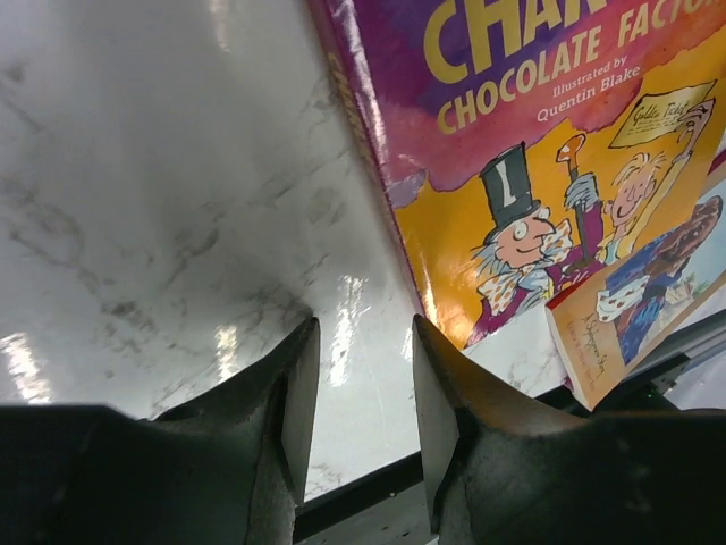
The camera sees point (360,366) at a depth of 179 millimetres.
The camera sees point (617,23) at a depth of 113 millimetres.
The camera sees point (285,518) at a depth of 91 millimetres.
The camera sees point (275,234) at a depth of 122 millimetres.
